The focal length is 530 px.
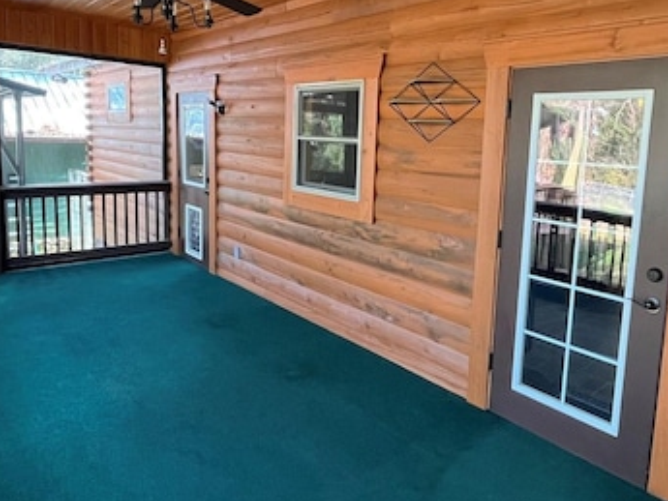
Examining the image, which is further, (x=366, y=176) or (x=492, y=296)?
(x=366, y=176)

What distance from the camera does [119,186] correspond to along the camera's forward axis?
6507 mm

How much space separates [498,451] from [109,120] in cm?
768

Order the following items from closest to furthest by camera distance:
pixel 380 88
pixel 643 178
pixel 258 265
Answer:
pixel 643 178 < pixel 380 88 < pixel 258 265

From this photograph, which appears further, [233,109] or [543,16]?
[233,109]

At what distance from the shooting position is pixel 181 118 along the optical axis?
642 centimetres

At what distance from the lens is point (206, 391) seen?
3.42m

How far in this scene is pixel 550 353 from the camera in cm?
285

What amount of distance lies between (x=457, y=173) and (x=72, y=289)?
4.05m

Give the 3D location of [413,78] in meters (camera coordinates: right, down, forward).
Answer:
(0.54, -1.15, 3.35)

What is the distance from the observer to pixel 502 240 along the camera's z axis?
9.67 ft

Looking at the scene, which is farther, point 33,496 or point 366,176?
point 366,176

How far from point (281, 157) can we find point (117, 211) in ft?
10.2

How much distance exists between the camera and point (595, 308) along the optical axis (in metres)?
2.58

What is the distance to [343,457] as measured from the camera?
277 cm

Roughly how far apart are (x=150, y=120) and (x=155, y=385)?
15.2 feet

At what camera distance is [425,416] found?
314 centimetres

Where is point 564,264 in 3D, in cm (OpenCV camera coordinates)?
(121, 6, 269)

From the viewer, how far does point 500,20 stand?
2775mm

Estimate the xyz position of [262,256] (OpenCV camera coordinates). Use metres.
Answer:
(-0.66, 0.03, 5.19)

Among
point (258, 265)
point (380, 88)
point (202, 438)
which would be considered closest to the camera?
point (202, 438)

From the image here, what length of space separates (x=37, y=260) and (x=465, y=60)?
520 centimetres

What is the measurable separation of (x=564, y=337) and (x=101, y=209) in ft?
19.0
